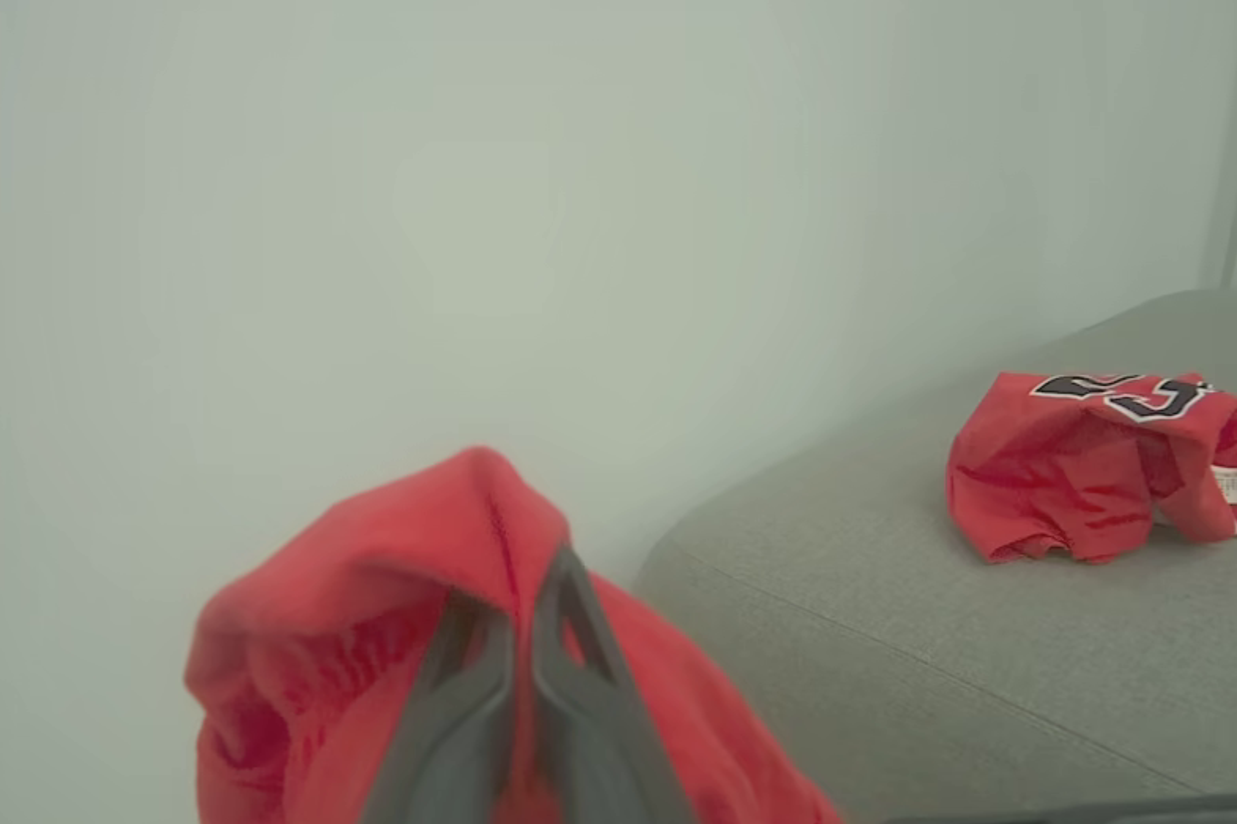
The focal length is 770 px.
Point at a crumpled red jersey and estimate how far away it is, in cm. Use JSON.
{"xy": [1118, 468], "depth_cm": 45.4}
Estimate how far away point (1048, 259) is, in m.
1.107
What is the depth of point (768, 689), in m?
0.538
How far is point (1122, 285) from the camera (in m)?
1.263
